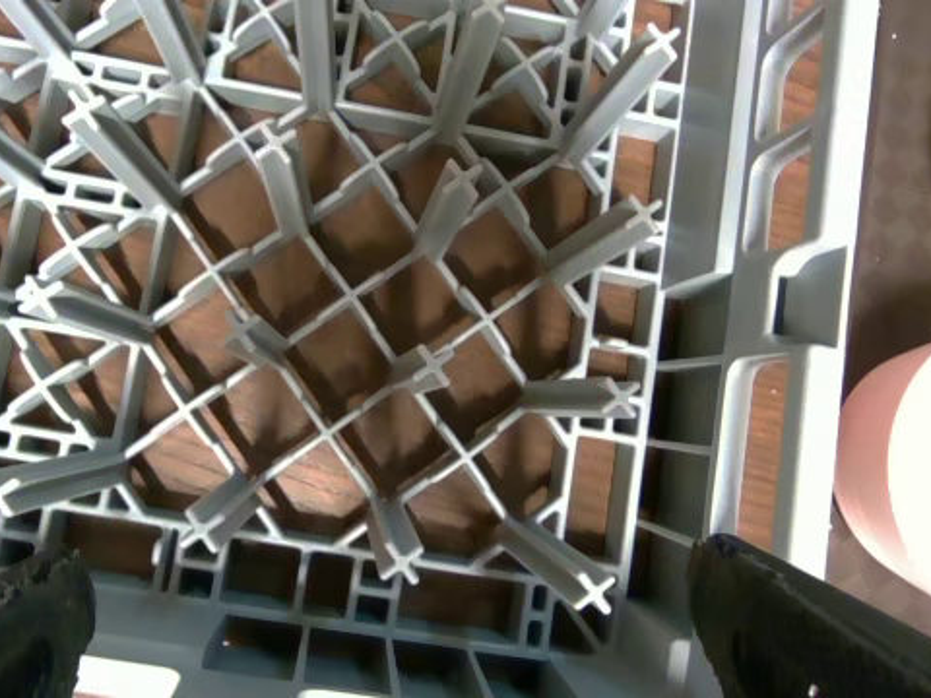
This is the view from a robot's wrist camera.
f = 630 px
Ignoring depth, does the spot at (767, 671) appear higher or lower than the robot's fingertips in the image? lower
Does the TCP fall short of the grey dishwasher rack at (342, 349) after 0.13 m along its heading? yep
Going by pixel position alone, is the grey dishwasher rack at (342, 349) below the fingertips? nope
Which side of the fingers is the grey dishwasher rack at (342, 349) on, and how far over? left by 0.7 in
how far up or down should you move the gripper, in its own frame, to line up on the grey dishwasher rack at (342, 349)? down by 1.7 in
